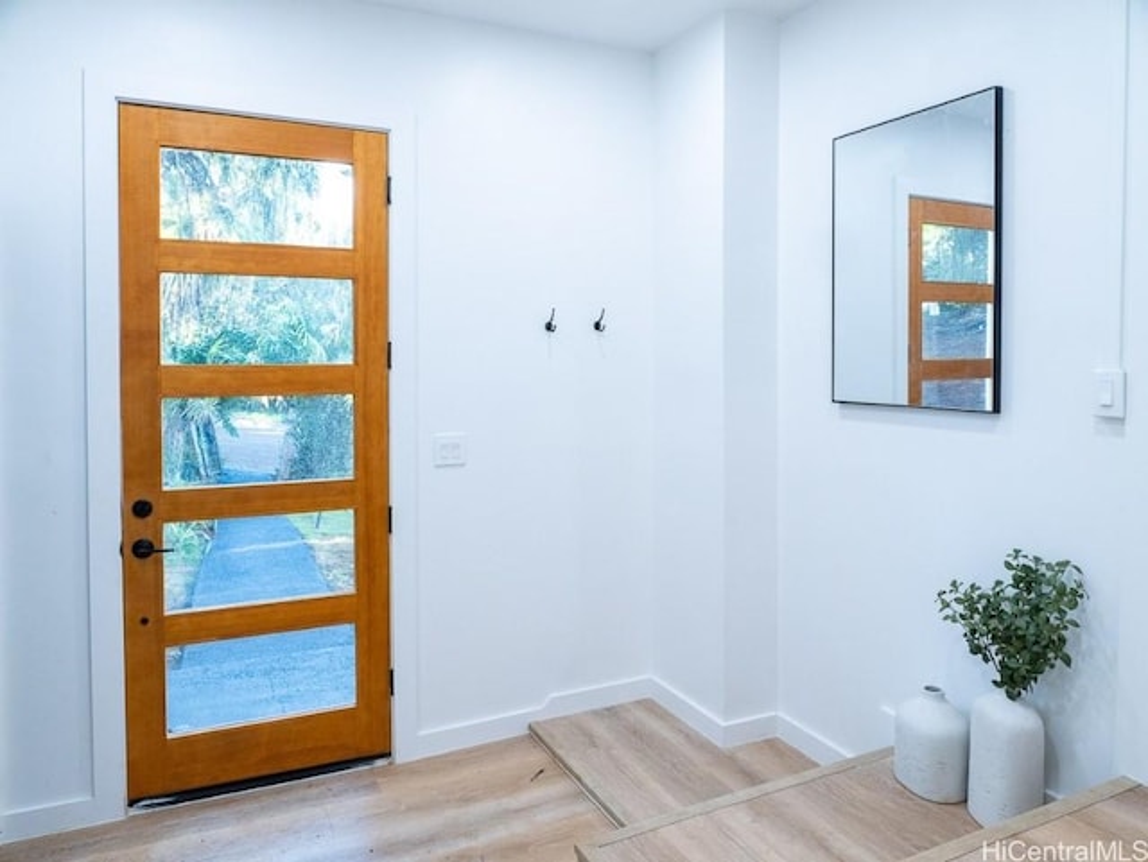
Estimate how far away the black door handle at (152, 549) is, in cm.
264.5
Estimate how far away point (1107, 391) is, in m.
1.954
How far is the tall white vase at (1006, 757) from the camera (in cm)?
206.1
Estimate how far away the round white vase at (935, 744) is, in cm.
227.3
